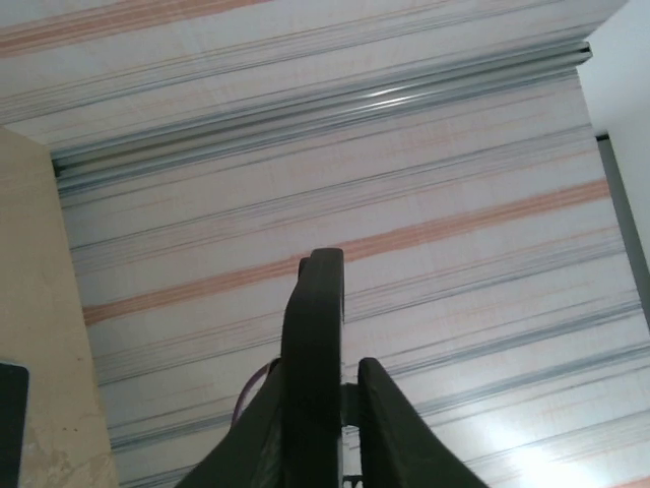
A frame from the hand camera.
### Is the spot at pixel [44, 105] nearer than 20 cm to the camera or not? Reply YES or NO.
NO

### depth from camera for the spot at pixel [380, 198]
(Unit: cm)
70.8 cm

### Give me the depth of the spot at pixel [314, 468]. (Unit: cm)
7.8 cm

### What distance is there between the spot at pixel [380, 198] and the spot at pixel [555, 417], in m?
0.497 m

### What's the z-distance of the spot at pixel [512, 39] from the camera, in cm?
64.0 cm

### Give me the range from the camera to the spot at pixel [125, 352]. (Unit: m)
0.674 m

